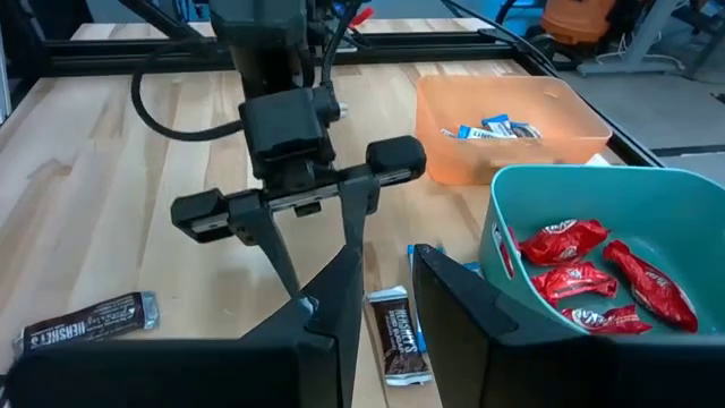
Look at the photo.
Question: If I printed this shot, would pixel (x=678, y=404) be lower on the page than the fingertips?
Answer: yes

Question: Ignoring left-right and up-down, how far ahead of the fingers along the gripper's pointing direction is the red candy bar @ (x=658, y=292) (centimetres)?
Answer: 15.4 centimetres

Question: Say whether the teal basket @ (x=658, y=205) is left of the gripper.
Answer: no

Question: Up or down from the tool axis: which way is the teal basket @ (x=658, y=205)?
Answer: down

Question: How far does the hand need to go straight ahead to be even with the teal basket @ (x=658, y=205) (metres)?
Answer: 0.213 metres

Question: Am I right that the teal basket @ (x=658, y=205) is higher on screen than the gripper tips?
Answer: yes

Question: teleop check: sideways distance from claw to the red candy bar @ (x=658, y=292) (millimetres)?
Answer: 228 millimetres right

